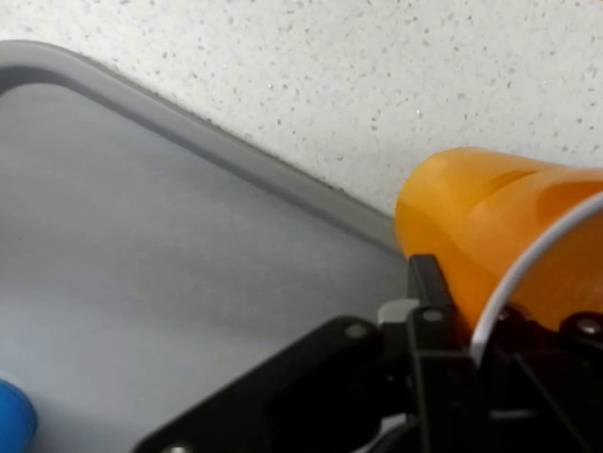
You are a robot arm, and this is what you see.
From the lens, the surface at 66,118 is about 28 centimetres away.
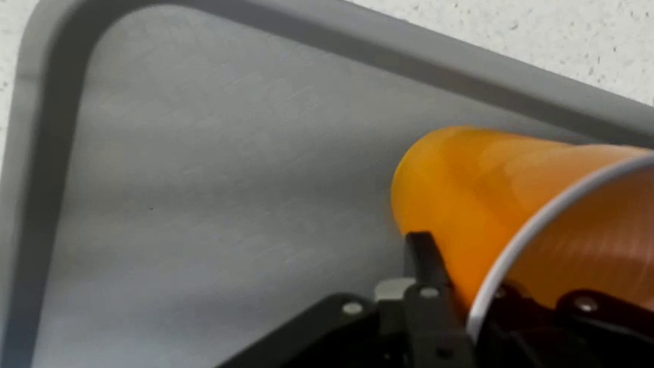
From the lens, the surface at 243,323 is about 26 centimetres away.
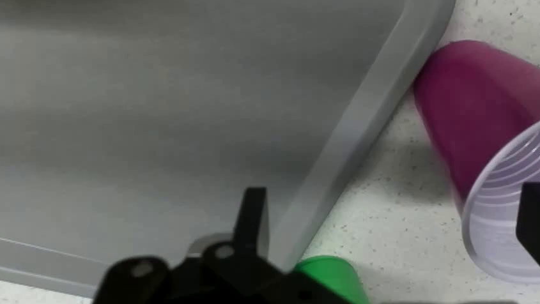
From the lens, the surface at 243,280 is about 10 centimetres away.
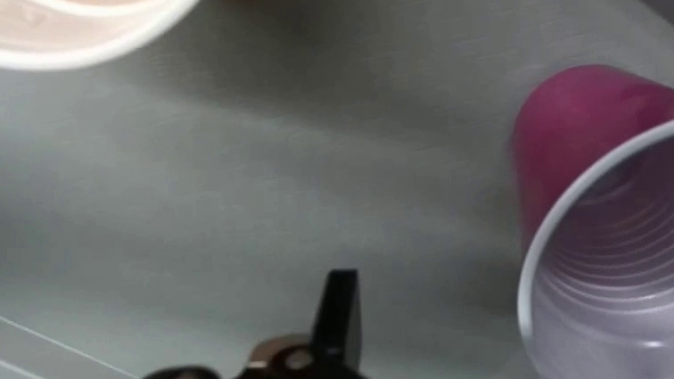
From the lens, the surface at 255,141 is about 27 centimetres away.
